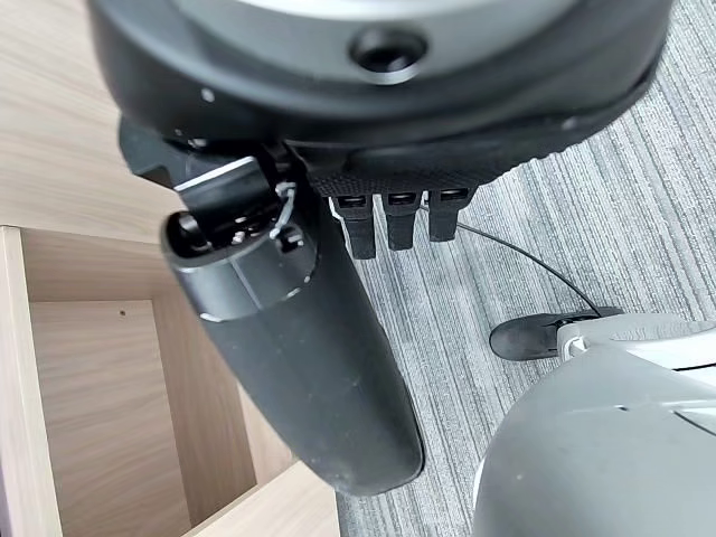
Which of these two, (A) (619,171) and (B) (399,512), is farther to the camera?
(B) (399,512)

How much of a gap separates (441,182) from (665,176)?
623mm

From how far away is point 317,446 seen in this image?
7.4cm

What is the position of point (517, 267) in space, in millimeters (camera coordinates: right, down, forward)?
(269, -20, 560)

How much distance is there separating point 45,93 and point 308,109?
34.9 cm

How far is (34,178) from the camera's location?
0.327m

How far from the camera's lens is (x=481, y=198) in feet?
1.932

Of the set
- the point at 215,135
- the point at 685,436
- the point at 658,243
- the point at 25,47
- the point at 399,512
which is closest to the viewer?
the point at 215,135

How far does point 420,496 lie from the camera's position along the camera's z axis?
0.616 meters

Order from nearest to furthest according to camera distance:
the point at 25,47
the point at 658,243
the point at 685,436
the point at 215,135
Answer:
the point at 215,135
the point at 685,436
the point at 25,47
the point at 658,243

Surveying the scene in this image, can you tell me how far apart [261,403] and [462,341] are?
1.869 ft

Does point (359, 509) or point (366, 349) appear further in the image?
point (359, 509)

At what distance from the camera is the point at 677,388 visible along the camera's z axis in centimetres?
14.4

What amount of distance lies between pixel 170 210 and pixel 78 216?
0.094 meters

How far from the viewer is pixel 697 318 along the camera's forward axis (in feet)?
1.536

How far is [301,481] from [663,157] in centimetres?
80.4

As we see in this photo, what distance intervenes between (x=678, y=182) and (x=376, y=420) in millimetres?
643

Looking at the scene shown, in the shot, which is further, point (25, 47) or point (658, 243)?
point (658, 243)

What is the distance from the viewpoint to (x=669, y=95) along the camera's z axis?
19.58 inches

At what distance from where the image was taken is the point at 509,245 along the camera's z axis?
56.4 centimetres

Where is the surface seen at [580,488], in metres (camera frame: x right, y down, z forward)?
(0.069, 0.064, 0.104)

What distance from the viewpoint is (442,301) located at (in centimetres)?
61.2

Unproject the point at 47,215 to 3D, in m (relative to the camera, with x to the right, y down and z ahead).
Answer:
(-0.333, -0.071, 0.369)
